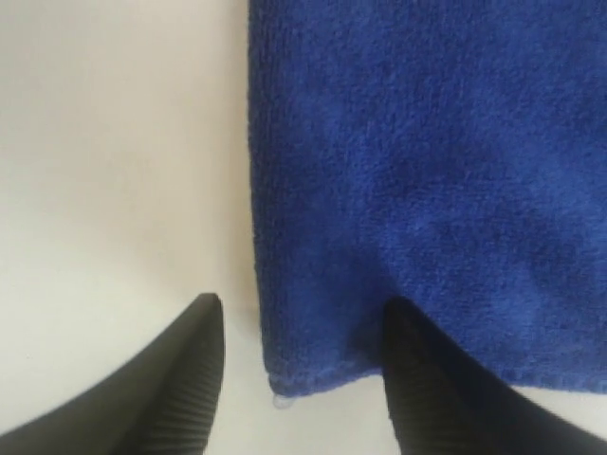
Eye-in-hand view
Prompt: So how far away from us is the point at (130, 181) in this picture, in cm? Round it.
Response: Depth: 13 centimeters.

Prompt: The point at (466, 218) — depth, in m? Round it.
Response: Estimated at 0.11 meters.

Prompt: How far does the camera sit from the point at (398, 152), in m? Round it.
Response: Roughly 0.11 meters from the viewpoint.

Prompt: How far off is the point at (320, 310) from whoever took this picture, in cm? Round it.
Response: I'd say 12 centimeters.

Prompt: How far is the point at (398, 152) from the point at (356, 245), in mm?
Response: I'd say 25 millimeters.

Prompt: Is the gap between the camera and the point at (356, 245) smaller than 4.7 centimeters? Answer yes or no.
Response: No

